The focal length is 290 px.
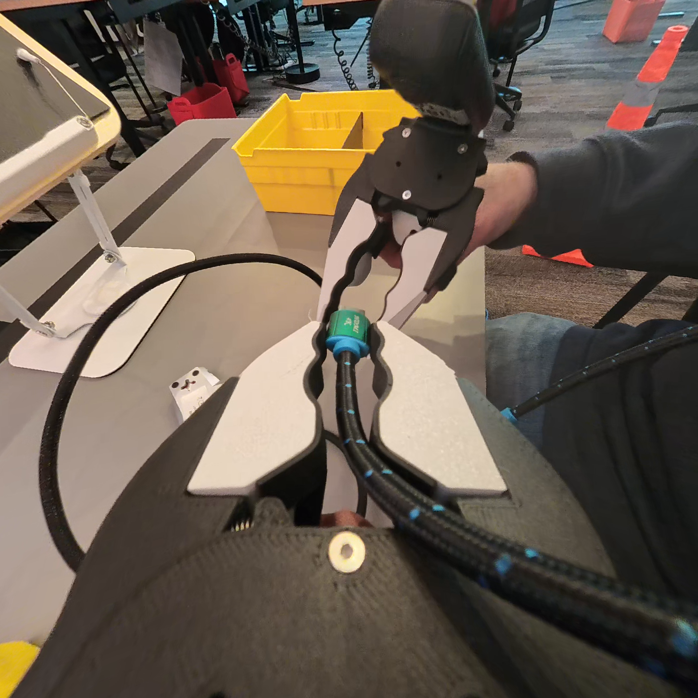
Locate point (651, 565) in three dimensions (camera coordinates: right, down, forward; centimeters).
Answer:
(19.7, 14.1, 19.1)

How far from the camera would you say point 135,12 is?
167.9cm

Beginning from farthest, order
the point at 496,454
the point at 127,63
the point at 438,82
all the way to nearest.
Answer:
the point at 127,63 > the point at 438,82 > the point at 496,454

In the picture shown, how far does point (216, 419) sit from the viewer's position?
0.079 m

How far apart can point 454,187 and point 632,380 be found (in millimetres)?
227

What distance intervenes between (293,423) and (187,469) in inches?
1.01

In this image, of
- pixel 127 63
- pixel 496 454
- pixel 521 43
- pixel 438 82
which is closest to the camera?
pixel 496 454

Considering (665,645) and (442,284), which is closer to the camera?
(665,645)

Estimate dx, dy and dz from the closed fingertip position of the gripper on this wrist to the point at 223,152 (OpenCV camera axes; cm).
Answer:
(-28.1, -42.9, 51.0)

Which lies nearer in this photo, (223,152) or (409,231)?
(409,231)

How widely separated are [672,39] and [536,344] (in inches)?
47.65

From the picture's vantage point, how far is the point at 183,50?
241.9cm

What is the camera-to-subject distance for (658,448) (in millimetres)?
208

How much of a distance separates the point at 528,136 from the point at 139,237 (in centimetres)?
257.5

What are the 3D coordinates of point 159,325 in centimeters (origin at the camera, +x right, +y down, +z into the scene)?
(-24.6, -3.1, 38.0)

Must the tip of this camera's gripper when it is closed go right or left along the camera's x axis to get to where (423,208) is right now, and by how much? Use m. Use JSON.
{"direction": "right", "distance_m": 0.050}

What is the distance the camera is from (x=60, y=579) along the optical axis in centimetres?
23.3

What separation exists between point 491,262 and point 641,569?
1.381 m

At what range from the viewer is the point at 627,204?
0.232 metres

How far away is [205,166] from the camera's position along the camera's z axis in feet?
2.044

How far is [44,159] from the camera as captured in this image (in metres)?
0.273

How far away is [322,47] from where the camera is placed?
3760 mm

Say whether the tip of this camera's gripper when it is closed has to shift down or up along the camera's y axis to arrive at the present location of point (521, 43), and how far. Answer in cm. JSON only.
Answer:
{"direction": "up", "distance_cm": 189.1}

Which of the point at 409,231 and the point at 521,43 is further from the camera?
the point at 521,43

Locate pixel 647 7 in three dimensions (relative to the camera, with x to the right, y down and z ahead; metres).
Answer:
(2.748, -3.140, 2.695)

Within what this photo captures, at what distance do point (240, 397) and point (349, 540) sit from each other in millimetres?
50

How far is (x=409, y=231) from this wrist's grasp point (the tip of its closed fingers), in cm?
12.6
